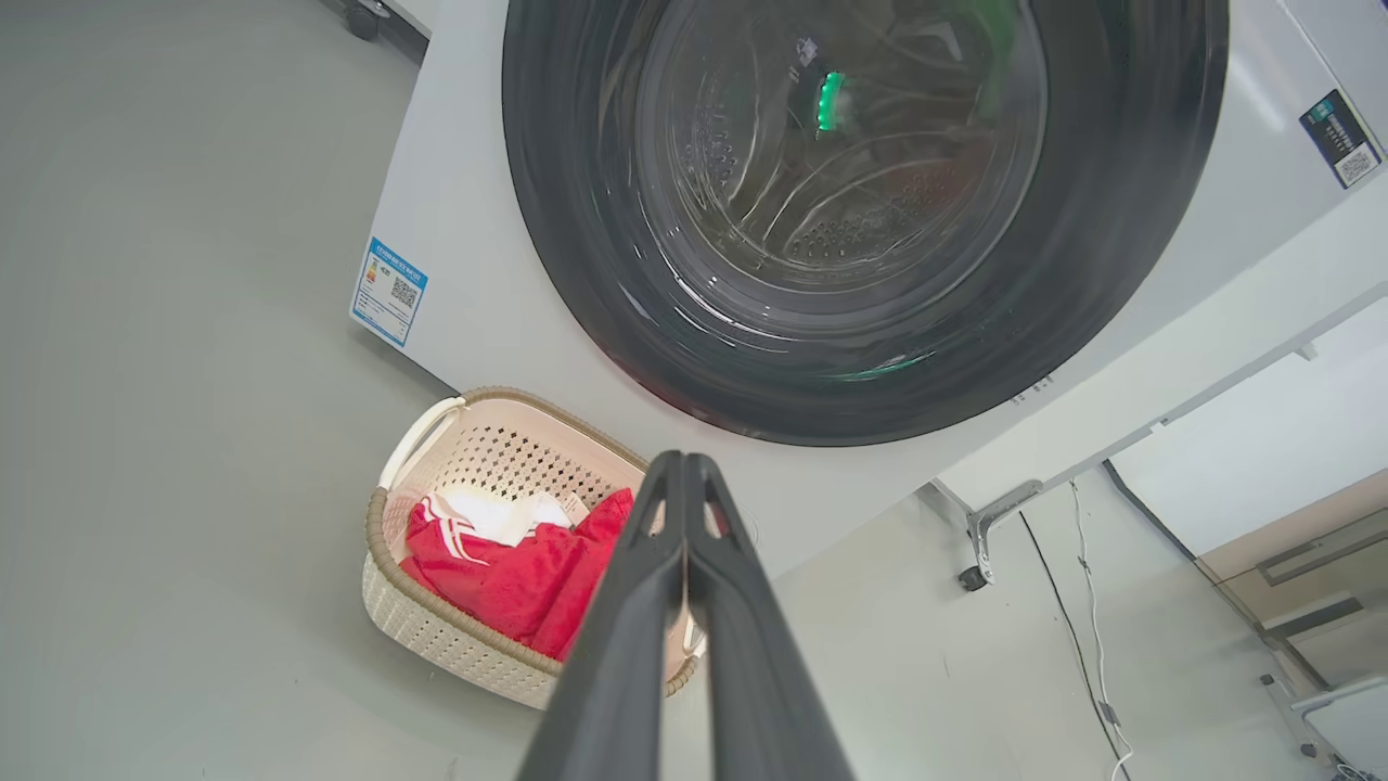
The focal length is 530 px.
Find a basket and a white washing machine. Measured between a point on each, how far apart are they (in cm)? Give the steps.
Basket: pixel (493, 440), depth ≈ 49.9 cm
White washing machine: pixel (793, 226), depth ≈ 45.7 cm
Offset in the image plane ≈ 33.4 cm
Depth offset = 49.9 − 45.7 = 4.2 cm
Straight-line distance = √(offset in the image plane² + depth offset²) = √(33.4² + 4.2²) = 33.7 cm
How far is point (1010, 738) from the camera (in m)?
0.845
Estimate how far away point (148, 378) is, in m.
0.417
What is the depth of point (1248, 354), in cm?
86.7
